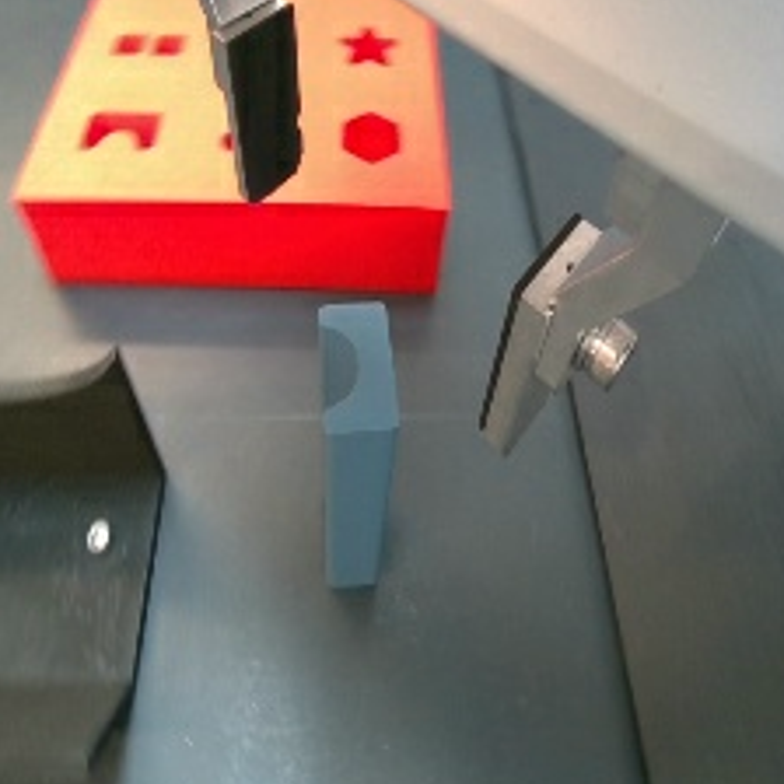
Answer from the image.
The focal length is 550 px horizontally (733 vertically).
Moving the red board at (127, 176) the least distance sideways to touch a side border, which border, right or left, would it touch? left
If you counted objects on each side of the photo's vertical midline, which side's count, left or right, would include the red board at (127, 176)? left
